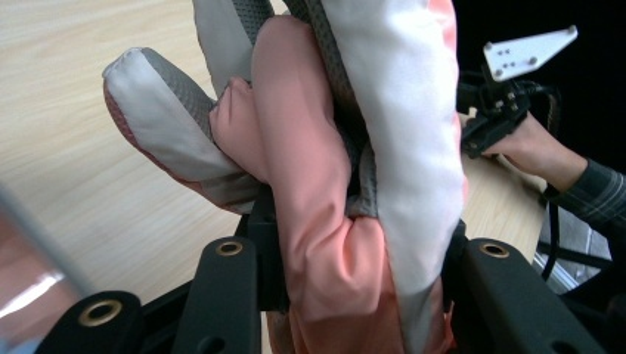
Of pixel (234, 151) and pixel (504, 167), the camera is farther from pixel (504, 167).
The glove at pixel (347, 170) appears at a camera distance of 7.4 cm.
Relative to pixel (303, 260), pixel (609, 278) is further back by 39.8 cm.
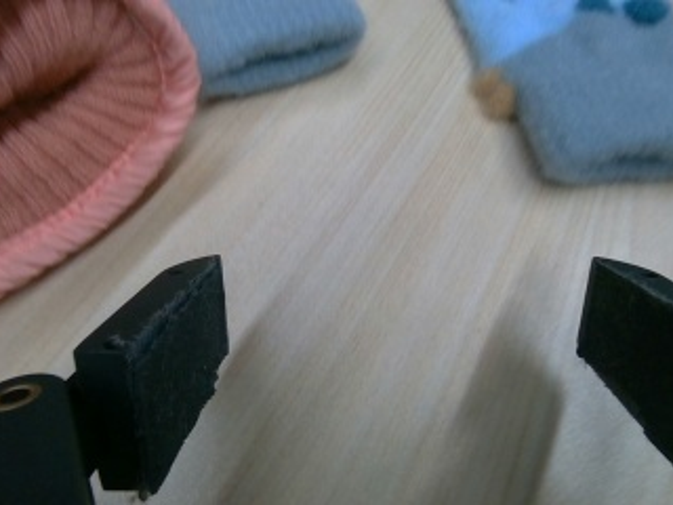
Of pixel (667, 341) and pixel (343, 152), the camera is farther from pixel (343, 152).
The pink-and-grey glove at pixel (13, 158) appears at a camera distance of 10.5 cm.
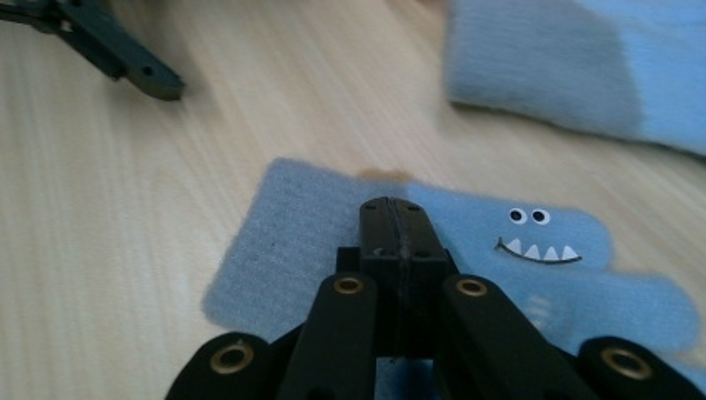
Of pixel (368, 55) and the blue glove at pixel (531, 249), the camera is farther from pixel (368, 55).
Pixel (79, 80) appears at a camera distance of 16.4 cm.
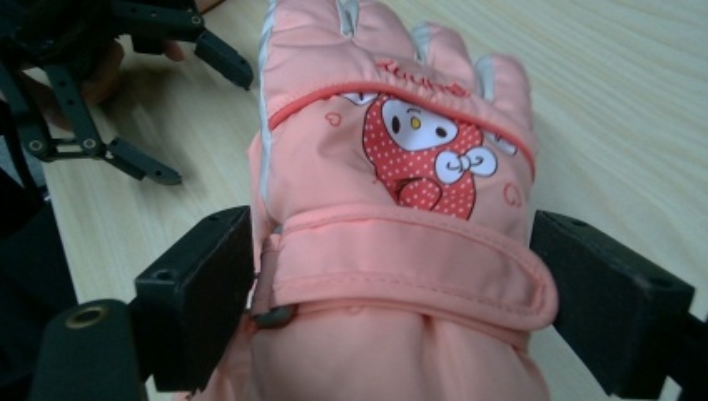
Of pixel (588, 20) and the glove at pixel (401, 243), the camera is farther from pixel (588, 20).
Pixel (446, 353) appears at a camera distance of 7.2 cm.
